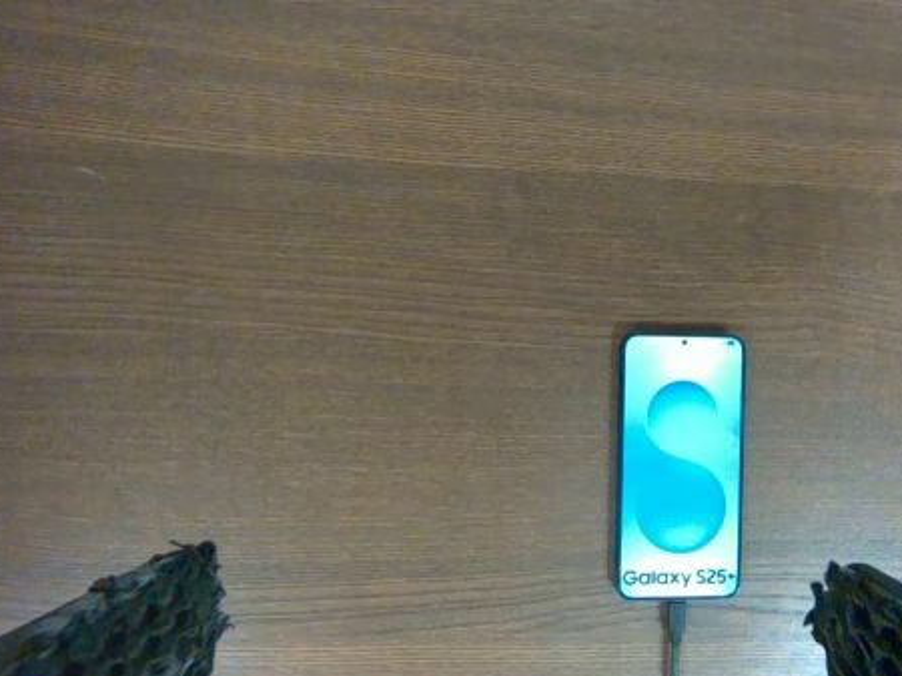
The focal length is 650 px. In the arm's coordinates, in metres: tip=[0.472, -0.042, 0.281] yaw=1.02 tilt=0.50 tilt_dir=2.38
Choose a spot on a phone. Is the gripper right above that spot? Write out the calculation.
Phone: pixel (680, 520)
Where the gripper would land: (474, 438)
Offset right in the picture ≈ 0.124 m
Offset up in the picture ≈ -0.048 m
Picture right, in the arm's axes = (cos(yaw), sin(yaw)) = (cos(1.02), sin(1.02)) = (0.523, 0.852)
Picture up, in the arm's axes = (-sin(yaw), cos(yaw)) = (-0.852, 0.523)
Move = offset right × picture right + offset up × picture up = 0.124 × (0.523, 0.852) + (-0.048) × (-0.852, 0.523) = (0.106, 0.081) m
Target = tip + move = (0.472, -0.042) + (0.106, 0.081) = (0.578, 0.039) m
Length of the move = √(0.106² + 0.081²) = 0.133 m
Lined up (within 0.02 m)? 0.133 ≥ 0.02, so no
